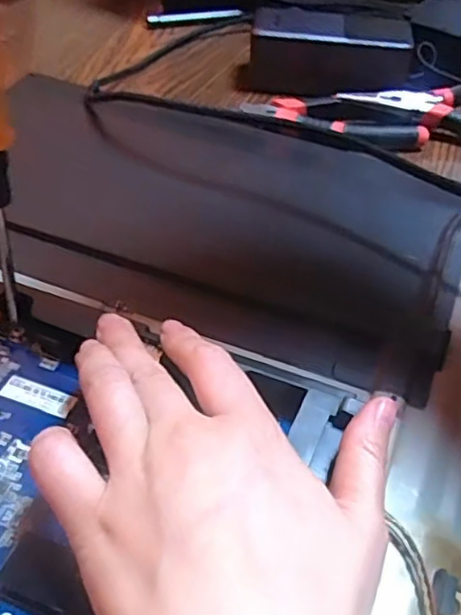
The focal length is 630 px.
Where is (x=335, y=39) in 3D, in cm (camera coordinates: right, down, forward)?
(8.2, -20.5, 48.5)

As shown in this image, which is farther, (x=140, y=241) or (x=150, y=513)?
(x=140, y=241)

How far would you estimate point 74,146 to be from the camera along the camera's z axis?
0.395 meters

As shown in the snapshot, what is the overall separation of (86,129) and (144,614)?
33.1cm

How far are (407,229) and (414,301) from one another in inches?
2.21

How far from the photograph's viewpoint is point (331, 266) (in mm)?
322

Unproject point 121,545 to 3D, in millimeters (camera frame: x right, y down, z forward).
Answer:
(-29, 63, 166)

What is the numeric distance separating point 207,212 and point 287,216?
0.147 ft

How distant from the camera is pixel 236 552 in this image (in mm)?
152

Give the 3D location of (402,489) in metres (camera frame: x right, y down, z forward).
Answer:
(0.068, 0.072, 0.241)

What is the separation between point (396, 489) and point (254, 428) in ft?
0.283

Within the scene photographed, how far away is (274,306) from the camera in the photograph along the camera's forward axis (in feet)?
0.989

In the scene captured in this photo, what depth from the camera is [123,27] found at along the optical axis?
600 mm

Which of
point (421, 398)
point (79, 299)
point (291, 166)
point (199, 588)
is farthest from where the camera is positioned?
point (291, 166)

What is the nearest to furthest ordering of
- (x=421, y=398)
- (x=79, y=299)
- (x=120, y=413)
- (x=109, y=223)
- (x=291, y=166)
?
(x=120, y=413), (x=421, y=398), (x=79, y=299), (x=109, y=223), (x=291, y=166)

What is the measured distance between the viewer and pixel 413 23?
51.0 cm

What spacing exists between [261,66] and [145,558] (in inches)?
17.61

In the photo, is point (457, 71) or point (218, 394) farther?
point (457, 71)

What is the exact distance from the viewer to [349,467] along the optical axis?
0.638ft

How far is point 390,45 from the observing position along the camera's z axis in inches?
18.98

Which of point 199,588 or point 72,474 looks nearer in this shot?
point 199,588

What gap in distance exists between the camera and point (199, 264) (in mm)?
323

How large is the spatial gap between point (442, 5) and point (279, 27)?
0.148m
